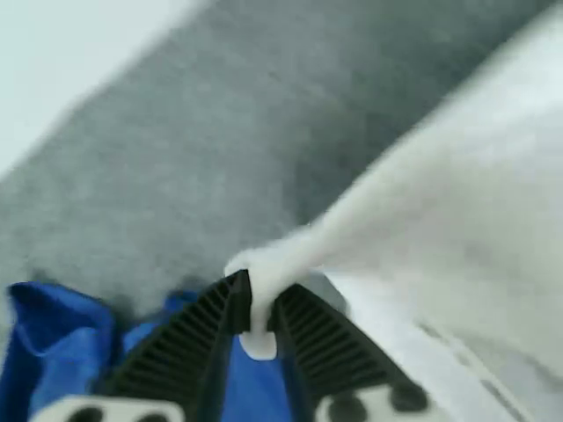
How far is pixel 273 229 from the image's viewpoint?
20.5cm

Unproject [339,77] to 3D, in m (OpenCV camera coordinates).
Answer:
(0.030, -0.068, 0.201)

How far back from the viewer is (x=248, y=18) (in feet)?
0.730

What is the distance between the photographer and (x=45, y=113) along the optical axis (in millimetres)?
270

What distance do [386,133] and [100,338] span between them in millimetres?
184

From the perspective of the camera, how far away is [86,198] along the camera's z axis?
251 millimetres

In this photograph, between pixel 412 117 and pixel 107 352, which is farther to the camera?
pixel 107 352

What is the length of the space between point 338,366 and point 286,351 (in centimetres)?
1.8

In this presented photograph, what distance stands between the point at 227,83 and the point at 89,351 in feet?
0.532

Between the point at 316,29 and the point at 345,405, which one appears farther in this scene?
the point at 316,29

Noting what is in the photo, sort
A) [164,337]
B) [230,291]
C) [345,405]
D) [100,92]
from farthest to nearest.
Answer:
[100,92] → [230,291] → [164,337] → [345,405]

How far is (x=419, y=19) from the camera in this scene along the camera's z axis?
19.0 cm

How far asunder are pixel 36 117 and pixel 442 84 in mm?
257

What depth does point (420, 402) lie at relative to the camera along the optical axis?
74 mm

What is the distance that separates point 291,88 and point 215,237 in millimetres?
90

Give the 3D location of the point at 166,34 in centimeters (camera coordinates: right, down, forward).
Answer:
(-6.8, -10.7, 24.1)

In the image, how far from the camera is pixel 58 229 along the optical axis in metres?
0.257

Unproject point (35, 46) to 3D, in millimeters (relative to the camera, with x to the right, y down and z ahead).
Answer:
(-169, -115, 274)

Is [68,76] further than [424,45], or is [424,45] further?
[68,76]

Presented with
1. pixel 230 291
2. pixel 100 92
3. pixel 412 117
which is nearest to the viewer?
pixel 230 291

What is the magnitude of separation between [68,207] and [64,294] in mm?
54

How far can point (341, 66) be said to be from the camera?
20.1 centimetres

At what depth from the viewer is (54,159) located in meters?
0.263
